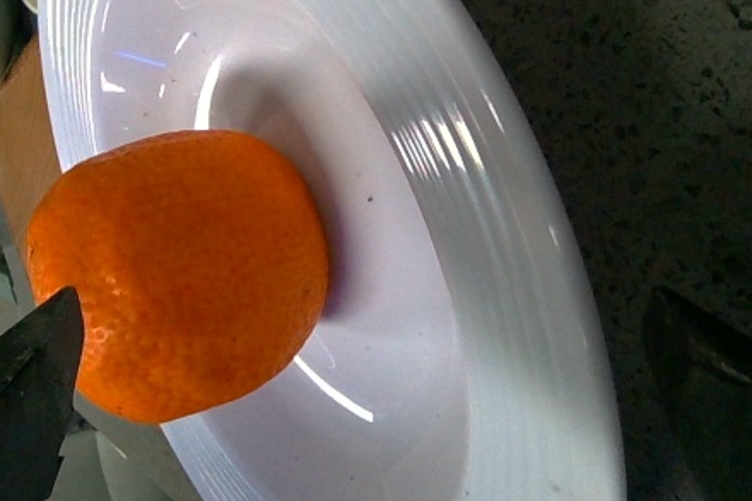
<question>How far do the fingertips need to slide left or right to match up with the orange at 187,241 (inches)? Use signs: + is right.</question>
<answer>-1.2</answer>
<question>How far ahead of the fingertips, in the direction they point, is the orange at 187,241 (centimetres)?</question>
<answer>3.6</answer>
